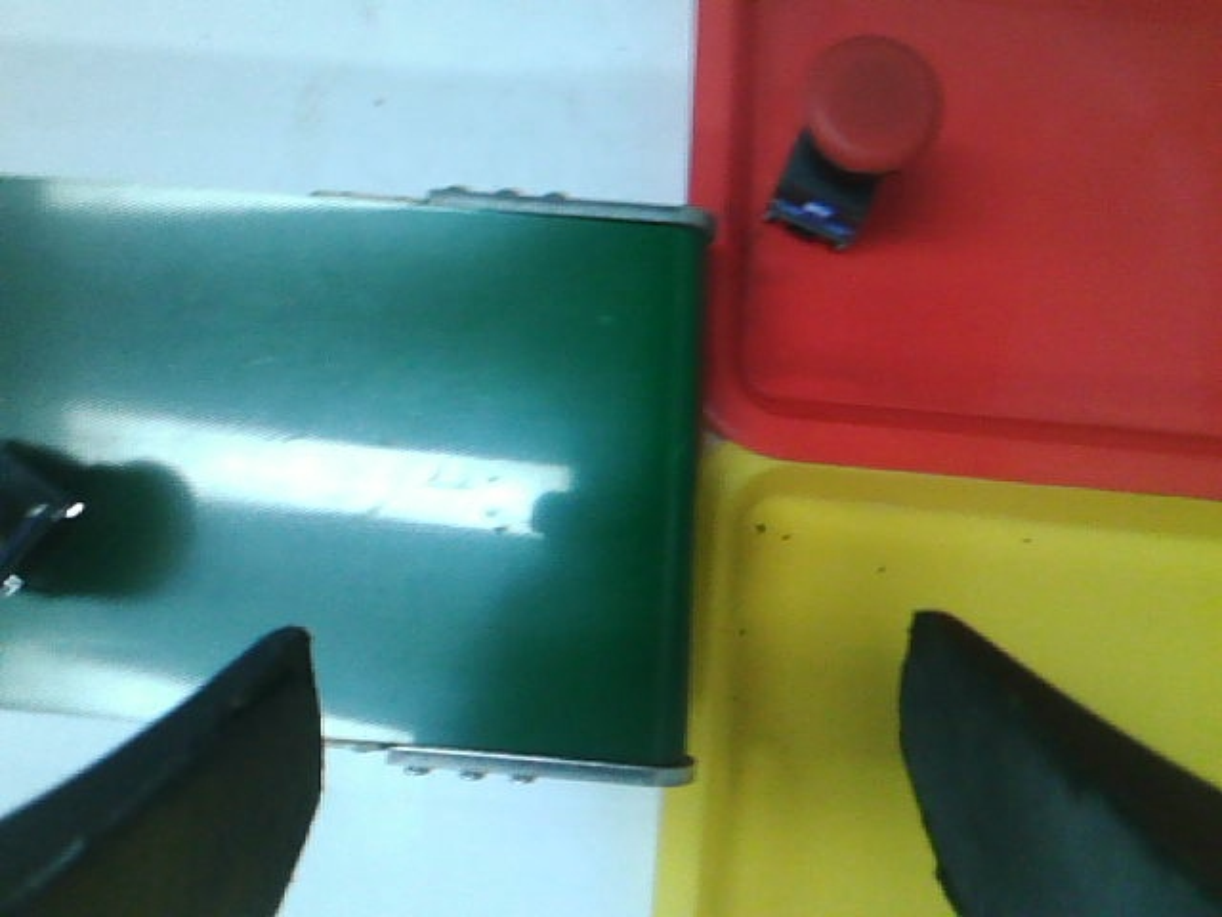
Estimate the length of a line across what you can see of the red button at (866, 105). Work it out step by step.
Real size ≈ 3.6 cm
Edges: (808, 105), (940, 105)
Size in pixels = 940 - 808 = 132 px
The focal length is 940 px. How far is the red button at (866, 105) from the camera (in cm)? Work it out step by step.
Distance from the camera = focal length * real size / size in pixels = 940 * 3.6 / 132 = 25.6 cm
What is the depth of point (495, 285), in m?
0.263
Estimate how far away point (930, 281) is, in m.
0.333
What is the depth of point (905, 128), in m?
0.261
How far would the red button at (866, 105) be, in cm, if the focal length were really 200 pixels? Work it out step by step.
Distance from the camera = focal length * real size / size in pixels = 200 * 3.6 / 132 = 5.5 cm
